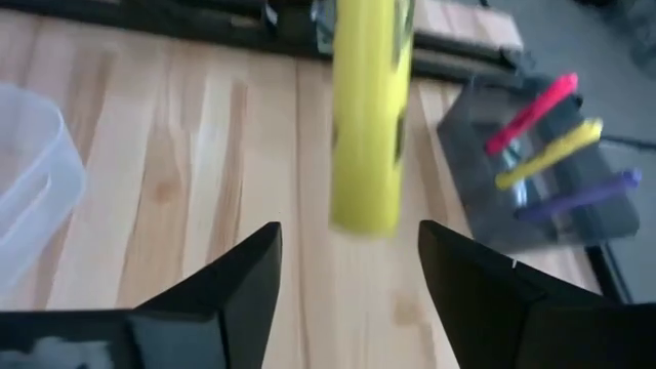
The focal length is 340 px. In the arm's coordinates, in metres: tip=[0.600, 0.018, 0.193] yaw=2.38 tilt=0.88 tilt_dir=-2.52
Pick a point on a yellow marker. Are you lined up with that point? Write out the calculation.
Yellow marker: at (372, 45)
Where the gripper would land if lowered vertically: (357, 238)
Offset right in the picture ~ -0.014 m, after correcting for the viewing angle (in raw pixels, the point is right of the landing spot)
Offset up in the picture ~ 0.019 m
Picture right, in the arm's axes = (cos(yaw), sin(yaw)) = (cos(2.38), sin(2.38)) = (-0.724, 0.690)
Picture up, in the arm's axes = (-sin(yaw), cos(yaw)) = (-0.690, -0.724)
Move = offset right * picture right + offset up * picture up = -0.014 * (-0.724, 0.690) + 0.019 * (-0.690, -0.724) = (-0.003, -0.023) m
Goal = tip + move = (0.600, 0.018) + (-0.003, -0.023) = (0.597, -0.005) m
Distance to move = sqrt((-0.003)**2 + (-0.023)**2) = 0.023 m
Lined up (within 0.02 m)? 0.023 >= 0.02, so no
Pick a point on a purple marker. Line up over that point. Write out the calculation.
Purple marker: at (625, 180)
Where the gripper would land if lowered vertically: (357, 238)
Offset right in the picture ~ 0.279 m
Offset up in the picture ~ 0.104 m
Picture right, in the arm's axes = (cos(yaw), sin(yaw)) = (cos(2.38), sin(2.38)) = (-0.724, 0.690)
Picture up, in the arm's axes = (-sin(yaw), cos(yaw)) = (-0.690, -0.724)
Move = offset right * picture right + offset up * picture up = 0.279 * (-0.724, 0.690) + 0.104 * (-0.690, -0.724) = (-0.274, 0.117) m
Goal = tip + move = (0.600, 0.018) + (-0.274, 0.117) = (0.326, 0.135) m
Distance to move = sqrt((-0.274)**2 + 0.117**2) = 0.298 m
Lined up already (within 0.02 m)? 0.298 >= 0.02, so no
